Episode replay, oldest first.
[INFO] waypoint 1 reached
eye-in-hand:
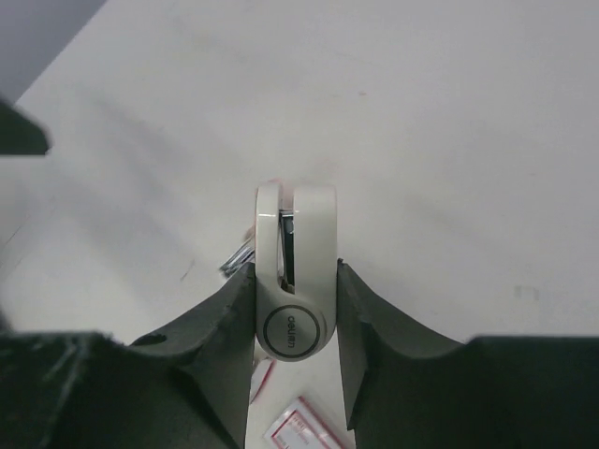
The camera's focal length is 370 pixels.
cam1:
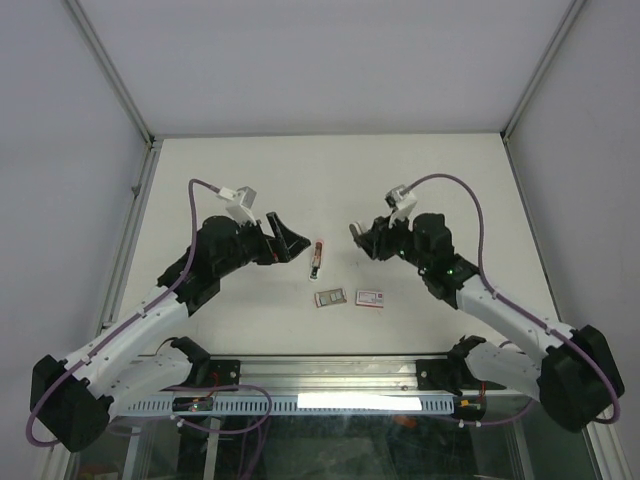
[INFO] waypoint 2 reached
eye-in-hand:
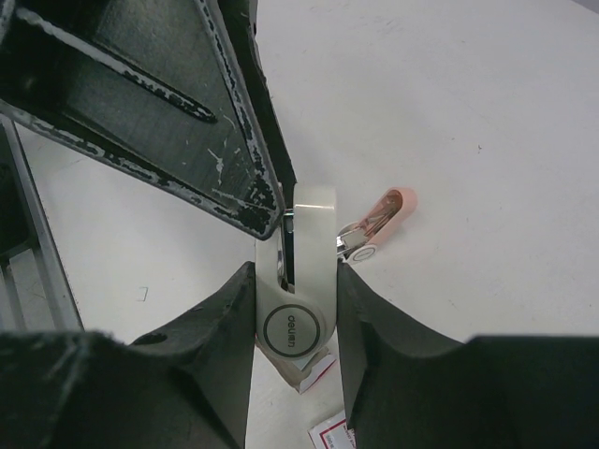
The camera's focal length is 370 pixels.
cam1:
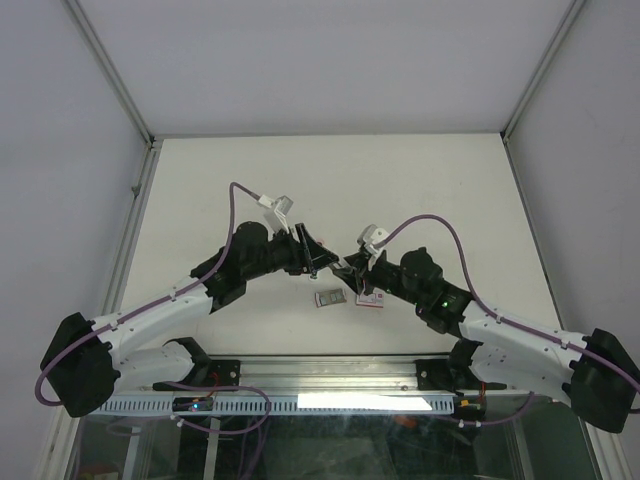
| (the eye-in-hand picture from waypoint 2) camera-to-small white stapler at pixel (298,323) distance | 13.2 cm |
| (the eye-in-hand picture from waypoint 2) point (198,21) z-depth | 9.6 cm |
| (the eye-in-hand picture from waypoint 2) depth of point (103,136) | 9.9 cm |
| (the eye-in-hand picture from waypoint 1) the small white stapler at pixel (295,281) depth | 13.0 cm |
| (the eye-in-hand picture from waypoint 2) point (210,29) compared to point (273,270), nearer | Point (210,29) |
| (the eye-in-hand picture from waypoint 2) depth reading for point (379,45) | 46.5 cm |
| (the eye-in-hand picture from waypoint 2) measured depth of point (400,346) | 6.6 cm |
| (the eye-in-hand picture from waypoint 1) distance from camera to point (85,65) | 52.7 cm |
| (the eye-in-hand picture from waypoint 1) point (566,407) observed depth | 3.0 cm |
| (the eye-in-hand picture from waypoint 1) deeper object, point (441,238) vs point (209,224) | Point (209,224) |
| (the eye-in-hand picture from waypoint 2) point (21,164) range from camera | 39.9 cm |
